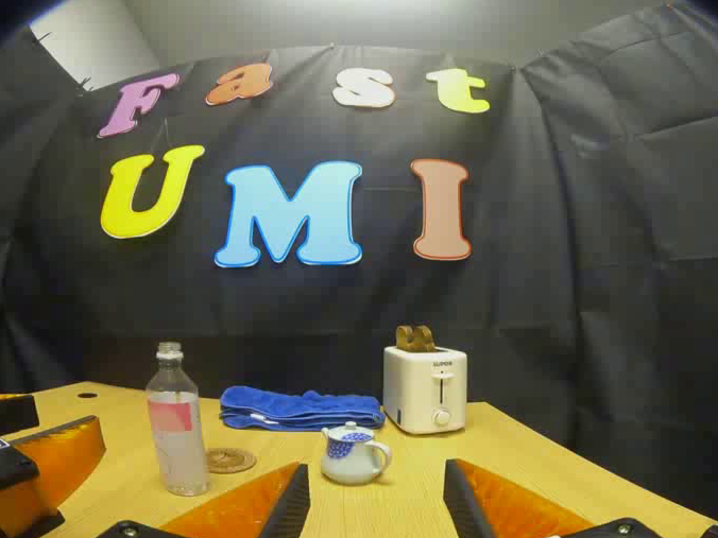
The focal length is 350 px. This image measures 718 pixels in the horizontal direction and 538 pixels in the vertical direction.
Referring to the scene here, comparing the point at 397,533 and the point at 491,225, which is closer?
the point at 397,533

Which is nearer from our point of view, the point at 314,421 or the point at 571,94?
the point at 314,421

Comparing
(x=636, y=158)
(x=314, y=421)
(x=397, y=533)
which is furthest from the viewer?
(x=636, y=158)

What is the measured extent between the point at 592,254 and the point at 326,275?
54.8 centimetres

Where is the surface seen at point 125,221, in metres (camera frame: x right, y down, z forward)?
(-0.520, -0.145, 0.633)

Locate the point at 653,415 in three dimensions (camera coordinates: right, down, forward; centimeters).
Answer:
(55.9, 28.3, 40.3)

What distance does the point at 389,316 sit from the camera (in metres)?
0.61

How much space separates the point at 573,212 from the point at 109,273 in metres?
1.03

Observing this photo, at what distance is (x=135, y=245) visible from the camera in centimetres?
62.3

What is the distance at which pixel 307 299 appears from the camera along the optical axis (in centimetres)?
60.3

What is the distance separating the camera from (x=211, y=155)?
65.5 cm

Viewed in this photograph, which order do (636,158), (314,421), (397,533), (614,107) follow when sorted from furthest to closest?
1. (614,107)
2. (636,158)
3. (314,421)
4. (397,533)

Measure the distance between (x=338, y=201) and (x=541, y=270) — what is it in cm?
43.7

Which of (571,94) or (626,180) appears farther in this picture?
(571,94)

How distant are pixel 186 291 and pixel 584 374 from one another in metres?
0.83

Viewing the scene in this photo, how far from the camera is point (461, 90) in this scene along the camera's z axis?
2.375 feet

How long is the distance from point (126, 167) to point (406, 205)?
0.67 metres

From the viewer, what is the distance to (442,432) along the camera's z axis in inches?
17.46

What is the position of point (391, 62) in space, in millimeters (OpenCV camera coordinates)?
(74, -622, 735)

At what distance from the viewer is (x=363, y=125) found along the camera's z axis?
67.6 centimetres

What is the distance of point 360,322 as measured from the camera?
602mm

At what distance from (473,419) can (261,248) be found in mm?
512

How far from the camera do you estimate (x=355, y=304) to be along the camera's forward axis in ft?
1.99
